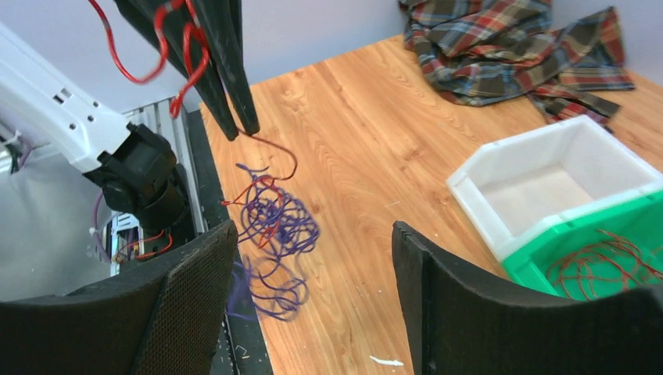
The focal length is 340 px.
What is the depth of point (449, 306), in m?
0.08
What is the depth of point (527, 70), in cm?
54.8
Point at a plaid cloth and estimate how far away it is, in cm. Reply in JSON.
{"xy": [493, 58], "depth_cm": 58.1}
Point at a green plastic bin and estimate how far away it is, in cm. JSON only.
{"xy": [632, 219], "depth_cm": 34.1}
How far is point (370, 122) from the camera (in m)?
0.57
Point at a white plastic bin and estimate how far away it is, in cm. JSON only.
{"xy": [546, 176], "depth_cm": 45.3}
